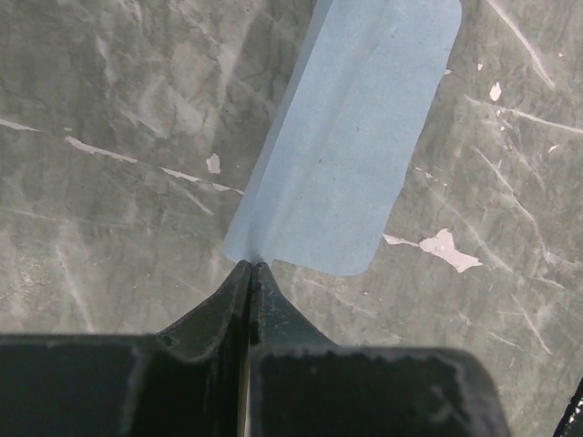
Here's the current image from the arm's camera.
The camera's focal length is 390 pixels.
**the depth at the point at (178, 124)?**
About 6.7 inches

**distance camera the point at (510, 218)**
About 8.5 inches

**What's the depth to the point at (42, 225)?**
About 6.6 inches

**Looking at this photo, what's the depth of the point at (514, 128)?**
About 8.1 inches

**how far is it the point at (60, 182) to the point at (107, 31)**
About 2.6 inches

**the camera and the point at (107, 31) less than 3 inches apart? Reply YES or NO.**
NO

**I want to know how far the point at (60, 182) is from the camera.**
About 6.5 inches

